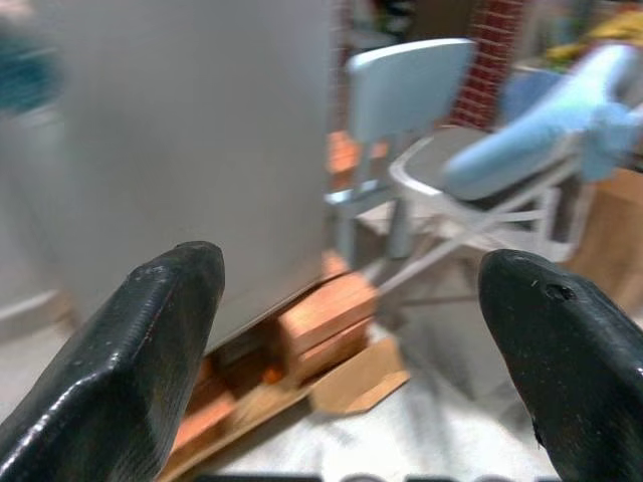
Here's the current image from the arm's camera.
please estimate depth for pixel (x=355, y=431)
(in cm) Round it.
85 centimeters
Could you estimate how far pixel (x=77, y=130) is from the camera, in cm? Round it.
42 centimeters
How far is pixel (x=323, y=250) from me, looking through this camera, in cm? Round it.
85 centimeters
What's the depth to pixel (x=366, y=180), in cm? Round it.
99 centimeters
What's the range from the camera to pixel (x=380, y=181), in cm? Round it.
104 centimeters
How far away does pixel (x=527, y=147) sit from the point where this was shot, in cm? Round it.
63 centimeters
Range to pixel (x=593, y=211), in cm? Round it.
102 centimeters
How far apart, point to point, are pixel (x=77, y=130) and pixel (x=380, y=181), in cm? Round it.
74 centimeters
